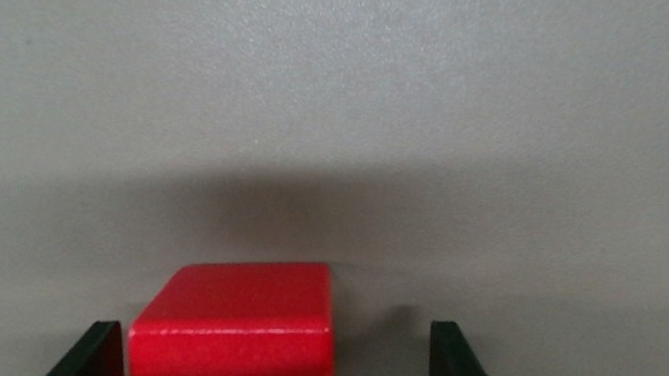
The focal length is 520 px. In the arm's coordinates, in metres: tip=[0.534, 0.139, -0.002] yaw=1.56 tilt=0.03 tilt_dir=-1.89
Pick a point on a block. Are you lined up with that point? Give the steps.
Block: pixel (232, 357)
Where the gripper would land: (277, 334)
Offset right in the picture ≈ -0.005 m
Offset up in the picture ≈ 0.016 m (measured parallel to the ground, though from here the point appears below the landing spot)
Picture right, in the arm's axes = (cos(yaw), sin(yaw)) = (cos(1.56), sin(1.56)) = (0.011, 1.000)
Picture up, in the arm's axes = (-sin(yaw), cos(yaw)) = (-1.000, 0.011)
Move = offset right * picture right + offset up * picture up = -0.005 * (0.011, 1.000) + 0.016 * (-1.000, 0.011) = (-0.016, -0.005) m
Goal = tip + move = (0.534, 0.139) + (-0.016, -0.005) = (0.518, 0.134) m
Length of the move = sqrt((-0.016)^2 + (-0.005)^2) = 0.017 m
Lined up (within 0.02 m)? 0.017 < 0.02, so yes
